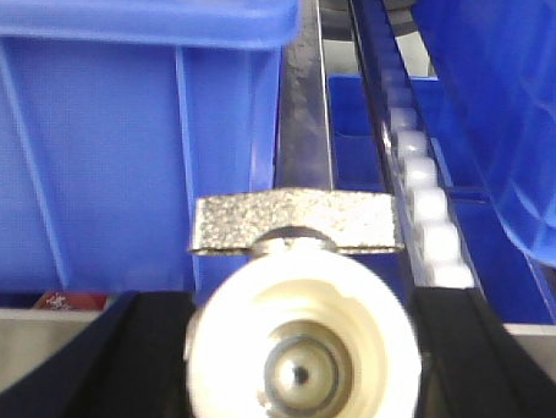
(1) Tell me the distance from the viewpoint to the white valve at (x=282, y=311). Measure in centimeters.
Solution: Roughly 9.7 centimeters.
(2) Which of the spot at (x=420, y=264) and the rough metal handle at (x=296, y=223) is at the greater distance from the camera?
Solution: The spot at (x=420, y=264) is farther.
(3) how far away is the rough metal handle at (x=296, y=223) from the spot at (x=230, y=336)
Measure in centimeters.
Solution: Roughly 2.1 centimeters.
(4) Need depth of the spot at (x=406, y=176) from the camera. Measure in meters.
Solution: That's 0.417 meters.
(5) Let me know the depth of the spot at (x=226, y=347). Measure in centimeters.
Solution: The depth is 9.4 centimeters.
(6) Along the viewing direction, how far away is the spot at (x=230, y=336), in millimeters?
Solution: 95 millimeters from the camera.
